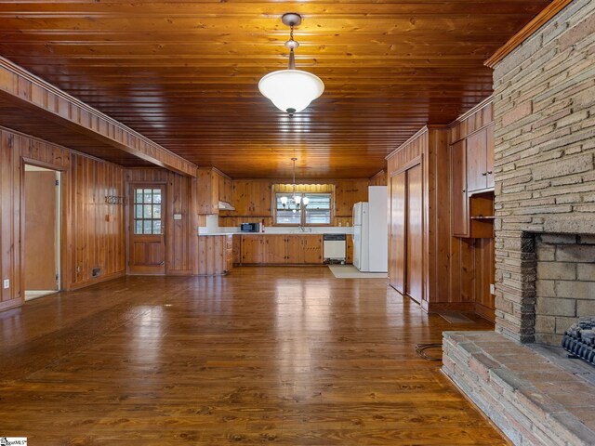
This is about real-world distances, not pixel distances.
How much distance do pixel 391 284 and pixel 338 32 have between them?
4.53 m

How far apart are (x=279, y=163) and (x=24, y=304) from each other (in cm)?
471

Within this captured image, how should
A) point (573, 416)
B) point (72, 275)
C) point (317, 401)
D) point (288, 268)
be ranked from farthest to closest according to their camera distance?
point (288, 268) > point (72, 275) > point (317, 401) > point (573, 416)

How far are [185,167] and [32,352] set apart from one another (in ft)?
13.9

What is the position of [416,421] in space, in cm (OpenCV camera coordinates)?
(70, 117, 193)

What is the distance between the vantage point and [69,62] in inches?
103

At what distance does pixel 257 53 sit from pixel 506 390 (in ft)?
8.96

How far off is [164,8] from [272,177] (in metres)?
6.87

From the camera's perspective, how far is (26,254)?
541 cm

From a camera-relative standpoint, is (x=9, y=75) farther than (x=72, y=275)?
No

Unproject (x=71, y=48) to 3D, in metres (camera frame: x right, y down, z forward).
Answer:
(-1.67, -1.29, 2.43)

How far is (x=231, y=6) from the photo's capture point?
2.00 metres

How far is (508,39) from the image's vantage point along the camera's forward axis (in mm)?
2299

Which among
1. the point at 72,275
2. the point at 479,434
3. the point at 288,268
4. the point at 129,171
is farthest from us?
the point at 288,268

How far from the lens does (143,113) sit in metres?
3.79

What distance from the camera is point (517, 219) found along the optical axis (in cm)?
229

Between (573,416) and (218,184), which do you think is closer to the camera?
(573,416)

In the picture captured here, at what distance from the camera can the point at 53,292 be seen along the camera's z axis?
5.41m

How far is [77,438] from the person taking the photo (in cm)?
179

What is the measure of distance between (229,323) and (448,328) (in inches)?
96.1

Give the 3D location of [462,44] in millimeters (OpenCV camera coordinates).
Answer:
(1195, -1296, 2383)

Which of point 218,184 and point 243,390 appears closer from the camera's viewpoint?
point 243,390

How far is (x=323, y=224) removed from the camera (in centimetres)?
918
